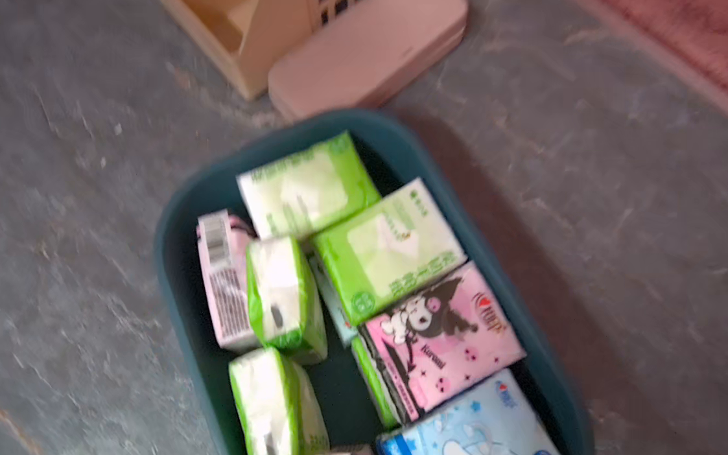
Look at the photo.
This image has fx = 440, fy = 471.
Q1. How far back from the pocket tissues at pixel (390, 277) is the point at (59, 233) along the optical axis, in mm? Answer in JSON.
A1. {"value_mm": 85}

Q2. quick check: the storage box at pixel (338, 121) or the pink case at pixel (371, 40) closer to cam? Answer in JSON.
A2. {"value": "storage box"}

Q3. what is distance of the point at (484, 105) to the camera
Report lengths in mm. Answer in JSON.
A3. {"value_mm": 352}

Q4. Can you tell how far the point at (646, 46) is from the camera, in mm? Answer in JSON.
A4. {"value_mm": 370}

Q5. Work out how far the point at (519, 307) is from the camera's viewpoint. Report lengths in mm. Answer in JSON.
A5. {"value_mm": 220}

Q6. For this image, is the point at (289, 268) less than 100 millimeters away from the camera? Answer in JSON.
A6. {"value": false}

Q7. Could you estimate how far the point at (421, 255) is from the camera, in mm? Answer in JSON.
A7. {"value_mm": 241}

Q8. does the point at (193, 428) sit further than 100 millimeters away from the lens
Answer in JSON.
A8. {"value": true}

